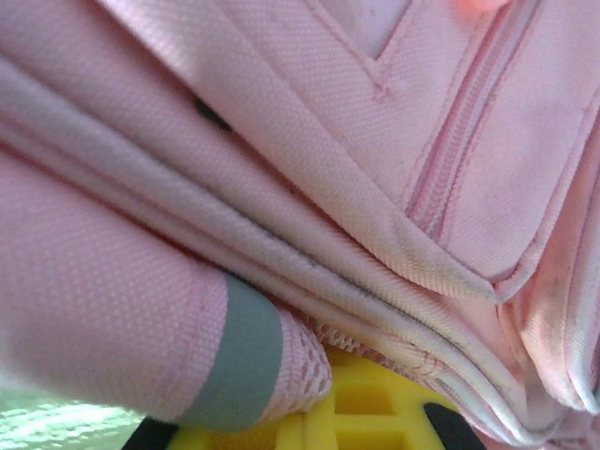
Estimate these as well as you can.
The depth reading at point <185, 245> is 5.9 centimetres.
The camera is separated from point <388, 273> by 7.9 centimetres.
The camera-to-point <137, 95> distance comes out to 5.0 centimetres.
